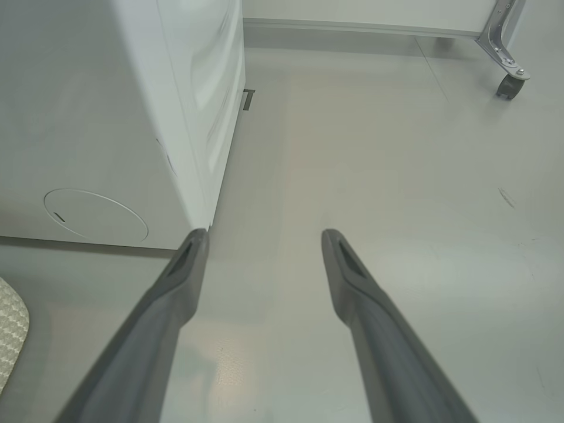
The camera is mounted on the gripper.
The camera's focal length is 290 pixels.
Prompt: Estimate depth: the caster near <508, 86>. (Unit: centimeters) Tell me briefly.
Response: Seen from the camera, the caster near <508, 86> lies at a depth of 67.8cm.

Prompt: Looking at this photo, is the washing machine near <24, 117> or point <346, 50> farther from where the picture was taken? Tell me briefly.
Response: Looking at the washing machine near <24, 117> and point <346, 50>, the one further back is point <346, 50>.

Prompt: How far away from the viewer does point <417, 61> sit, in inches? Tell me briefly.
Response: The z-distance from the camera to point <417, 61> is 31.7in.

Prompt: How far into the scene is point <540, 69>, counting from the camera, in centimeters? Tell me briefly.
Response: Measured from the camera, point <540, 69> is 81.9cm away.

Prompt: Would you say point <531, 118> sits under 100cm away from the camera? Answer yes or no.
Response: yes

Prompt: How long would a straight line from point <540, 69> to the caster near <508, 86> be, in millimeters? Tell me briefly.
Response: The caster near <508, 86> lies at a distance from point <540, 69> of about 256mm.

